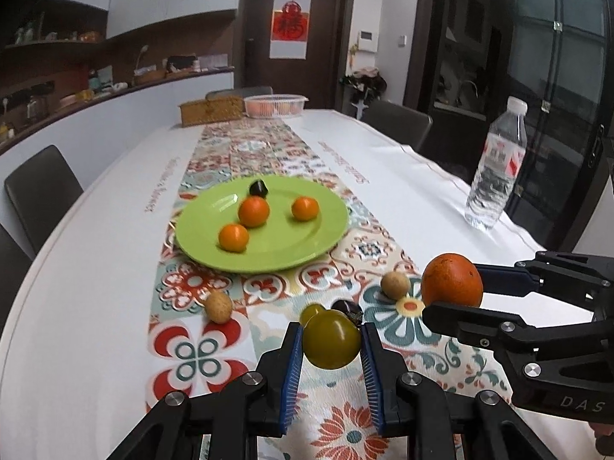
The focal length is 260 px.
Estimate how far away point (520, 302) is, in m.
0.260
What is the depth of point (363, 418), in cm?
16.2
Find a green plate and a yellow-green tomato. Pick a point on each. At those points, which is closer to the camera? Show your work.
Green plate: at (285, 241), depth ≈ 29.7 cm
Yellow-green tomato: at (330, 341), depth ≈ 10.8 cm
Compare the depths: 10.8 < 29.7
Closer: yellow-green tomato
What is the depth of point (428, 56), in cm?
140.6
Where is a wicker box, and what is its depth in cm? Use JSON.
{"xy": [205, 111], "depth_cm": 80.0}
